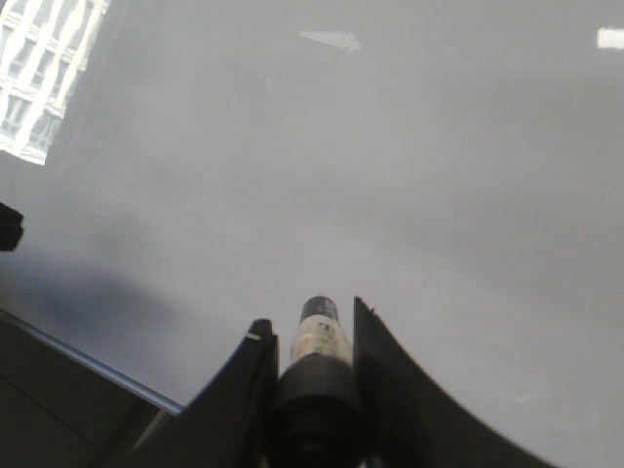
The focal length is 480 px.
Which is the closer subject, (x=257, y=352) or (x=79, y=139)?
(x=257, y=352)

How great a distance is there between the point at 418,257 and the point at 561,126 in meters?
0.118

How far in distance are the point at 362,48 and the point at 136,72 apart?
0.759ft

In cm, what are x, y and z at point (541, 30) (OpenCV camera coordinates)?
(12.5, -10.3, 26.1)

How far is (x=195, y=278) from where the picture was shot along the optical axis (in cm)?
46.4

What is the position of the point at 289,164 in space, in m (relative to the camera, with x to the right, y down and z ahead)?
(-0.015, -0.046, 0.373)

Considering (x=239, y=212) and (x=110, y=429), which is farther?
(x=110, y=429)

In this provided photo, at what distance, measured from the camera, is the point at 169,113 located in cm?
43.3

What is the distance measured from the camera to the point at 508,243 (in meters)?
0.295

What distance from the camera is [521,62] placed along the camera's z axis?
27.0 cm

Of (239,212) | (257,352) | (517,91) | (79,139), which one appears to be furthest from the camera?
(79,139)

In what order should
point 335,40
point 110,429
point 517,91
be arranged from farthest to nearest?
point 110,429
point 335,40
point 517,91

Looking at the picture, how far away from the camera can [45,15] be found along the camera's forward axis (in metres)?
0.492

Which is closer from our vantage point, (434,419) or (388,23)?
(434,419)

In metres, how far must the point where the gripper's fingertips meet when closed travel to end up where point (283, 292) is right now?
0.294

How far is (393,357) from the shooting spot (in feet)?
0.301

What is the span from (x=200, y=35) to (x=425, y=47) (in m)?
0.193

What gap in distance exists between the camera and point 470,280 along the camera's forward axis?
1.031 feet

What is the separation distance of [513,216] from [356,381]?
23.8 cm

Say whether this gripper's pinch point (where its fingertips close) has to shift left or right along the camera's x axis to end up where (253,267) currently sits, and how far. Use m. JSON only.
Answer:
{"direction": "left", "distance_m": 0.051}

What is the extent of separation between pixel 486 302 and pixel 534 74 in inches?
5.55

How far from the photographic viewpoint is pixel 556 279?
0.285 m

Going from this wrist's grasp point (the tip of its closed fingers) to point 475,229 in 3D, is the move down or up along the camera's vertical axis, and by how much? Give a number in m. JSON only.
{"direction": "up", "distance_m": 0.028}

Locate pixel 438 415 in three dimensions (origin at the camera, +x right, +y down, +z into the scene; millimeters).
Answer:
(19, 29, 72)

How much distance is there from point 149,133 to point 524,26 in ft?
1.072

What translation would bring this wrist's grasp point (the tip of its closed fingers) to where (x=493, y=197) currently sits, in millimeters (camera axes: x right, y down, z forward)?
(110, -47, 178)

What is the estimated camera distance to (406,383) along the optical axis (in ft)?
0.268
